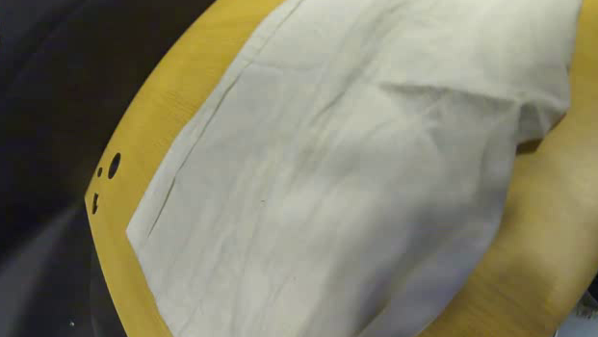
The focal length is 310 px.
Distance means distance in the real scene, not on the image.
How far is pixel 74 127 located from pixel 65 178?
13.8 cm

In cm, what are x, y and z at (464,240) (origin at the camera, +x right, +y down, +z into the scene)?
(6.6, 2.9, 10.6)

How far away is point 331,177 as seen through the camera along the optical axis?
14.8cm

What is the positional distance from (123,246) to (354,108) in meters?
0.369

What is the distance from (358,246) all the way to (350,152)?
5.3 centimetres

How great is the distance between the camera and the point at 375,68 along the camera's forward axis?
165 millimetres

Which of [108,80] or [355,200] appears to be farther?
[108,80]

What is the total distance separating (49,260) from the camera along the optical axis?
50.0cm

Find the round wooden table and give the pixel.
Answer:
[564, 211]

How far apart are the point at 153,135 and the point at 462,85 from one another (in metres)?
0.417

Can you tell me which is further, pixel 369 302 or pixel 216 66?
pixel 216 66

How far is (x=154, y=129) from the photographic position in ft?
1.428

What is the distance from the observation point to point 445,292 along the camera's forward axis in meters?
0.102

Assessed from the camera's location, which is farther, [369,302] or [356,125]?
[356,125]

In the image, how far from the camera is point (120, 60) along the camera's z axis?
0.515m

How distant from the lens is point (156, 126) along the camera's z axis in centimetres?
43.3

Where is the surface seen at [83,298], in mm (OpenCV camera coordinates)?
(-521, 309, 535)

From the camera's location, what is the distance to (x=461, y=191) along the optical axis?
11.3cm
